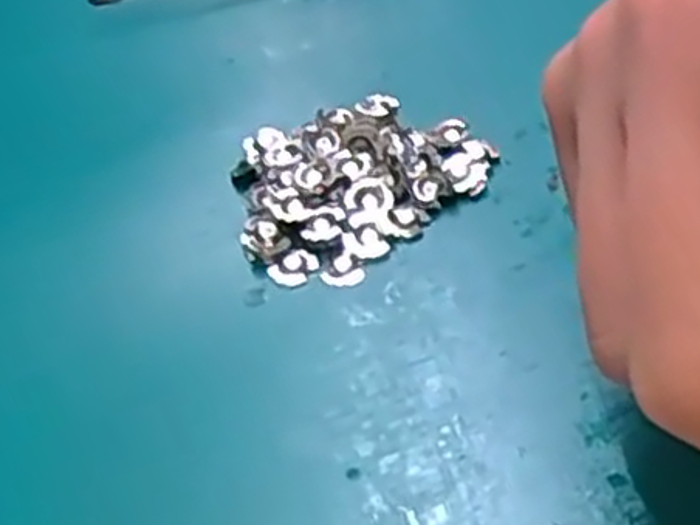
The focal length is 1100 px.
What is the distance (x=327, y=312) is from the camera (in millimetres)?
248

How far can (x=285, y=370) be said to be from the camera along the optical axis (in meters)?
0.239

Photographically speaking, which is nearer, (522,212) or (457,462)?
(457,462)

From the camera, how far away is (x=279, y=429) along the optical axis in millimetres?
228

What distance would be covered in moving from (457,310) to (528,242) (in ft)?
0.081

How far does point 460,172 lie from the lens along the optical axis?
0.269 metres

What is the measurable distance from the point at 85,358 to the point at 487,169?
10.2 cm

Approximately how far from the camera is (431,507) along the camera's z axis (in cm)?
20.9

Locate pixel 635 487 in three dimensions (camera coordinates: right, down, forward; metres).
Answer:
(0.053, 0.042, 0.204)

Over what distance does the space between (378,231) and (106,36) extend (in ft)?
0.430

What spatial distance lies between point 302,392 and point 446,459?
3.5cm

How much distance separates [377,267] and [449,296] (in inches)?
0.75

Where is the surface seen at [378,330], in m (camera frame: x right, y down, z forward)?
(0.007, 0.014, 0.241)

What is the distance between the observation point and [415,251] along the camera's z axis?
0.839 ft

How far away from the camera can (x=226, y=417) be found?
233mm

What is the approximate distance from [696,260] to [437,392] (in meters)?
0.089

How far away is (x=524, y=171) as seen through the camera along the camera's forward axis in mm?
268

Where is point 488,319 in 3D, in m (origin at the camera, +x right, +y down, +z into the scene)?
(0.030, 0.012, 0.238)

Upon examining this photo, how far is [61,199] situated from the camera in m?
0.286
